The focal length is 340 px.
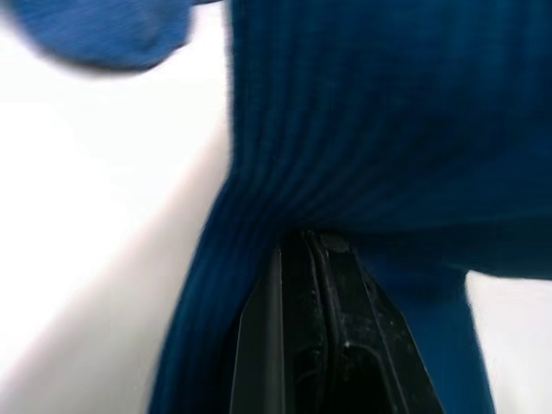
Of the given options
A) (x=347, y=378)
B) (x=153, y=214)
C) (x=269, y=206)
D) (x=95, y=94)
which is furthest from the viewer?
(x=95, y=94)

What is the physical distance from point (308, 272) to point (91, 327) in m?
0.056

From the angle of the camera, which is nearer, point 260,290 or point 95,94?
point 260,290

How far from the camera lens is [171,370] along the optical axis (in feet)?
0.242

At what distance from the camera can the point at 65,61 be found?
14.8 cm

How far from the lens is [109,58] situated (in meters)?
0.150

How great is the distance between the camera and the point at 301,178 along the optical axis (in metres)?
0.066

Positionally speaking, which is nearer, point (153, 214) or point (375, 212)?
point (375, 212)

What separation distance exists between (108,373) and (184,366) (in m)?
0.020

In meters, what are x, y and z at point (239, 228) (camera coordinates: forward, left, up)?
(0.078, 0.008, -0.005)

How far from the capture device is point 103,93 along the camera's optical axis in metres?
0.140

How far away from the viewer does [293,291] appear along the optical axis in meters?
0.064

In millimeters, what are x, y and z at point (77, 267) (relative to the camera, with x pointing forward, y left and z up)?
(92, 53, -17)

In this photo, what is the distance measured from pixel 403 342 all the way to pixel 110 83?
147 mm

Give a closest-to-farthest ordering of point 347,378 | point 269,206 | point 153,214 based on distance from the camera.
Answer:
point 347,378
point 269,206
point 153,214

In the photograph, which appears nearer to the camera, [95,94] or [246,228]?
[246,228]

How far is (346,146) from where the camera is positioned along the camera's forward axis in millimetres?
57

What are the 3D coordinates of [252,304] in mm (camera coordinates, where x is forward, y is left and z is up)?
(64, 4, -18)

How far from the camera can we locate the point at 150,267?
0.094 meters

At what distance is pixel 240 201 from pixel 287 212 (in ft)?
0.035

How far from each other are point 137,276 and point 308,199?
52mm

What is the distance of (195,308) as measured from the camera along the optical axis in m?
0.077
